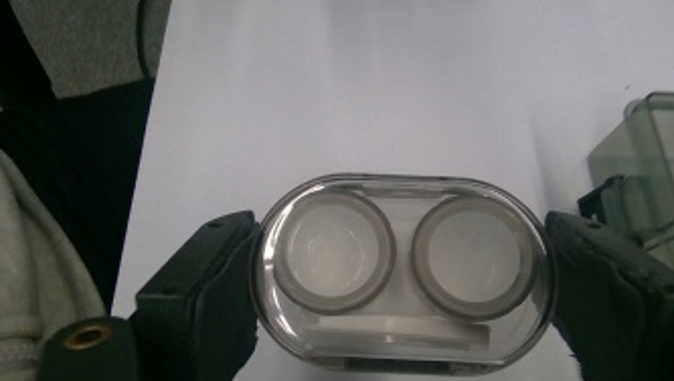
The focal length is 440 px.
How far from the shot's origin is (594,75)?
203 millimetres

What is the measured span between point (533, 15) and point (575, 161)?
82mm

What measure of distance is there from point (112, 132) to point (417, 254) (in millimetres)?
277

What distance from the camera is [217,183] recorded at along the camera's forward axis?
177 millimetres

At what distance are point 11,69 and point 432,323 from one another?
480mm

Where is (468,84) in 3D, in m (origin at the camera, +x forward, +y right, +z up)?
(0.200, 0.060, 0.048)

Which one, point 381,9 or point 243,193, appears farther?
point 381,9

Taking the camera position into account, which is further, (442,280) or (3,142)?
(3,142)

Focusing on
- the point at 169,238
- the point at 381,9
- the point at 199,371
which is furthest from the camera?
the point at 381,9

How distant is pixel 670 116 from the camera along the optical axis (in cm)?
15.3

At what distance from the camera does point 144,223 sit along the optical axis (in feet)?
0.558

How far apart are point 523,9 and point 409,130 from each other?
0.095 metres

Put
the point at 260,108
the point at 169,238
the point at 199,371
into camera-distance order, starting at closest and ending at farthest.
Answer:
the point at 199,371 → the point at 169,238 → the point at 260,108

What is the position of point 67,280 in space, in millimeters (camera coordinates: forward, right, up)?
(233, -139, -47)

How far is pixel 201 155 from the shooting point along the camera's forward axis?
0.183 meters

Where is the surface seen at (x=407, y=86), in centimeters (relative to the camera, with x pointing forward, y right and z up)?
(19.8, 3.2, 4.7)

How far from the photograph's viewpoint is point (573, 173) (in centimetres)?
18.2

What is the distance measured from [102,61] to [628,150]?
3.749 ft

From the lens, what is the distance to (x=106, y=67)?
104.8 cm

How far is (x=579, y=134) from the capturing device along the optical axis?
0.190 meters

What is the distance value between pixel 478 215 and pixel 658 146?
0.099 meters

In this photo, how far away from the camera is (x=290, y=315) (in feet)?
0.272
